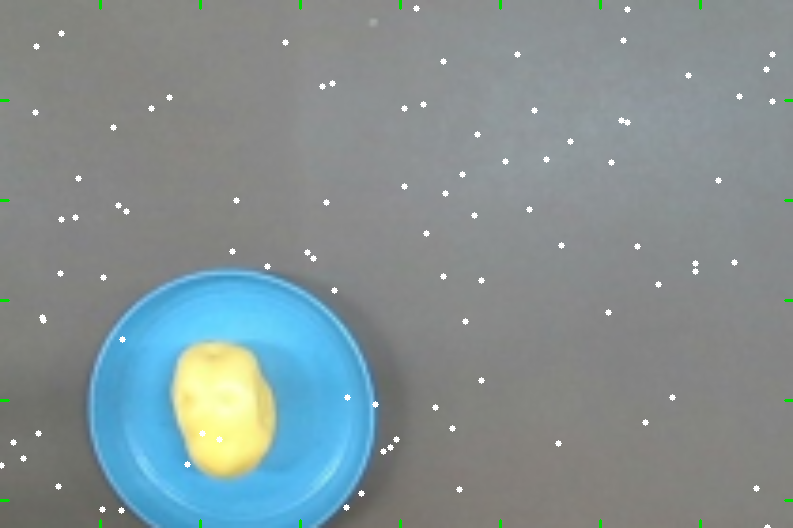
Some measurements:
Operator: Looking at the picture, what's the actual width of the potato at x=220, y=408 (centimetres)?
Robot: 6 cm
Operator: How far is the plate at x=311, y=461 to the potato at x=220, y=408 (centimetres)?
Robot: 8 cm
